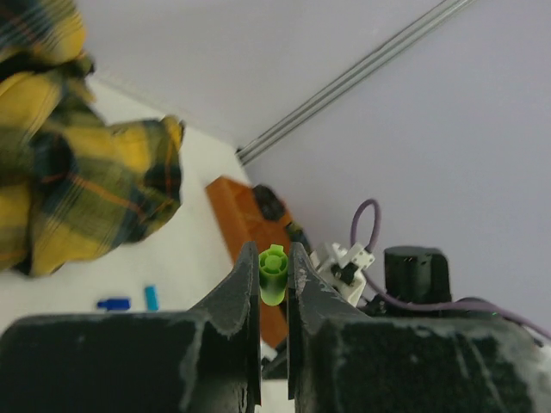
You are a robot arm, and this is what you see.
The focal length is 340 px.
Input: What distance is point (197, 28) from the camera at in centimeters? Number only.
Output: 54.4
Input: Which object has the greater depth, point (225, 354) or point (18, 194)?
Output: point (18, 194)
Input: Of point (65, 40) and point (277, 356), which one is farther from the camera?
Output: point (277, 356)
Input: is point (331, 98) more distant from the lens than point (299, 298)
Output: Yep.
